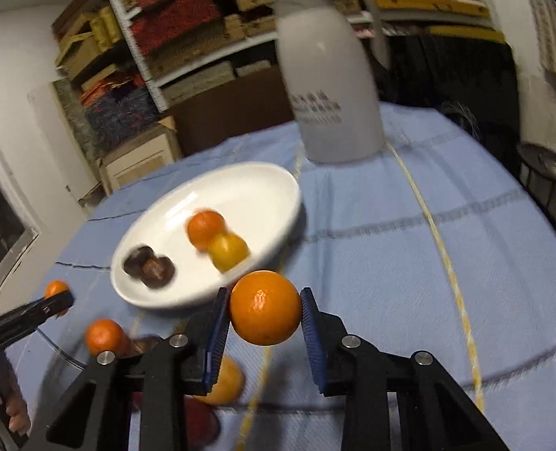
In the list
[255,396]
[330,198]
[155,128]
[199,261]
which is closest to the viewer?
[255,396]

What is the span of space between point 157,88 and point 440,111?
1.392 m

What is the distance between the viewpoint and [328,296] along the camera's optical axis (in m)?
0.194

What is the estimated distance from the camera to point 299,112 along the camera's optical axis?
0.345 meters

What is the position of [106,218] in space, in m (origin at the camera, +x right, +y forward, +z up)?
(-0.438, 0.525, 0.021)

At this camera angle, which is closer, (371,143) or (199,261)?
(199,261)

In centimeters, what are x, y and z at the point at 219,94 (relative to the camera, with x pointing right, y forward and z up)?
(-27.2, 104.9, 63.2)

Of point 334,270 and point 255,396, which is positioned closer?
point 255,396

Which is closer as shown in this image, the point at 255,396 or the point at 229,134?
the point at 255,396

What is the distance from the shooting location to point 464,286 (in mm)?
152

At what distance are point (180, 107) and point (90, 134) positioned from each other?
78.0 centimetres

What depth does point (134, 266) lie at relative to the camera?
0.832 ft

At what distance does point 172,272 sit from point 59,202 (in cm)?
141.3

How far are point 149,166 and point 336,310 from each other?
134.8 centimetres

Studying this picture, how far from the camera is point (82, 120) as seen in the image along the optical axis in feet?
3.796

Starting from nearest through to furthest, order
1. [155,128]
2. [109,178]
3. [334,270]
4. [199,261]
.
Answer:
1. [334,270]
2. [199,261]
3. [155,128]
4. [109,178]

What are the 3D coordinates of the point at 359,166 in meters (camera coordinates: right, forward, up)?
(0.119, 0.341, 0.086)

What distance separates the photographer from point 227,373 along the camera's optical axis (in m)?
0.141

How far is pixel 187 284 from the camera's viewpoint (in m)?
0.245

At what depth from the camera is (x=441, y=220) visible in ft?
0.692

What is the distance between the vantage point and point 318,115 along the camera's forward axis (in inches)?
12.68

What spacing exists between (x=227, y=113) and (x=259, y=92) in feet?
0.615

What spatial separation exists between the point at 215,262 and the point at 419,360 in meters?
0.191
